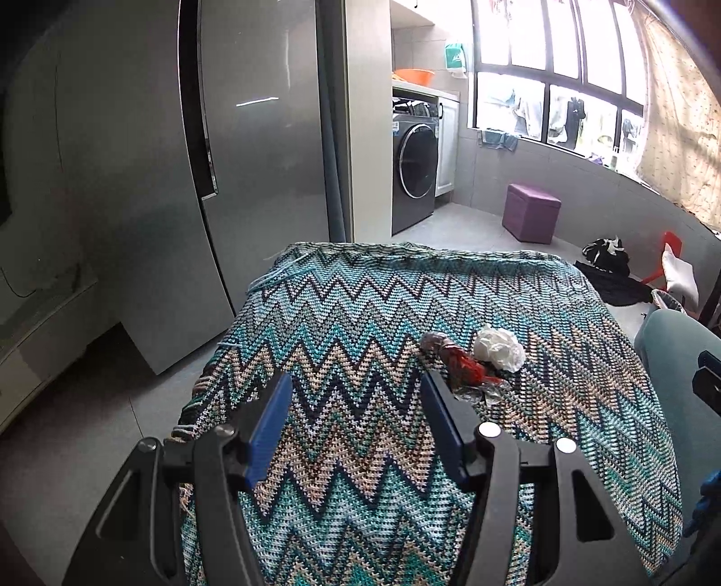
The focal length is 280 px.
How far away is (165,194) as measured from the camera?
1.981ft

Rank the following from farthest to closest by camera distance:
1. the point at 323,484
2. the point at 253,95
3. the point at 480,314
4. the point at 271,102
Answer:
the point at 271,102, the point at 253,95, the point at 480,314, the point at 323,484

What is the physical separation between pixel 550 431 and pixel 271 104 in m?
1.043

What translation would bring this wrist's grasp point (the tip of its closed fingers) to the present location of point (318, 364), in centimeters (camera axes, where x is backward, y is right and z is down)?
(-16.3, -4.1, 3.1)

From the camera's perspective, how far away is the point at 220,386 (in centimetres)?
26.5

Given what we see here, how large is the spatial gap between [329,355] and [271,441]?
0.720ft

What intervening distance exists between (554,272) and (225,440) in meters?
0.554

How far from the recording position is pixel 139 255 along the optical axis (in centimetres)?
61.0

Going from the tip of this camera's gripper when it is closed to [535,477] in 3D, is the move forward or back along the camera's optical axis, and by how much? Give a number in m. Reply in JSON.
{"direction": "back", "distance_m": 0.072}

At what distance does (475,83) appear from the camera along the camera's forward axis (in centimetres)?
156.6

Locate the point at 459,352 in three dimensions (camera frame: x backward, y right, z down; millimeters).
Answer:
(-263, 104, 49)

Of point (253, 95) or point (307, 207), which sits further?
point (307, 207)

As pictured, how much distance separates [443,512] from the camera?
0.166 m

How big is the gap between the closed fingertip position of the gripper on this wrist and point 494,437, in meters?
0.075

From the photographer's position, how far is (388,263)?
0.439m

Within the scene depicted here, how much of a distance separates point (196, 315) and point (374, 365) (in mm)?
806

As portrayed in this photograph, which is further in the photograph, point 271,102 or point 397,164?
point 397,164

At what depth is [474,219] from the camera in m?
1.913

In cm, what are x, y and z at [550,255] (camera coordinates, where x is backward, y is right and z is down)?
(-47.3, 40.9, -10.2)

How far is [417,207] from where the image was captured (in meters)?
1.722

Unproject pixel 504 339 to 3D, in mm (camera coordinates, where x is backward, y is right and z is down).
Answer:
(-275, 165, 40)

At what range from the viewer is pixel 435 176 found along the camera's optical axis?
1739 mm

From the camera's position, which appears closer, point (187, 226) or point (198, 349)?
point (187, 226)

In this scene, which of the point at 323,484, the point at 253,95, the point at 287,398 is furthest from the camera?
the point at 253,95

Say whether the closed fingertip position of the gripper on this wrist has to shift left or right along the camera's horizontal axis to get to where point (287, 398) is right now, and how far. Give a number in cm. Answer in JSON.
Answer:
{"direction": "left", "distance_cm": 2.8}

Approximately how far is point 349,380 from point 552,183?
2.174 meters

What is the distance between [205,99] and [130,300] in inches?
25.00
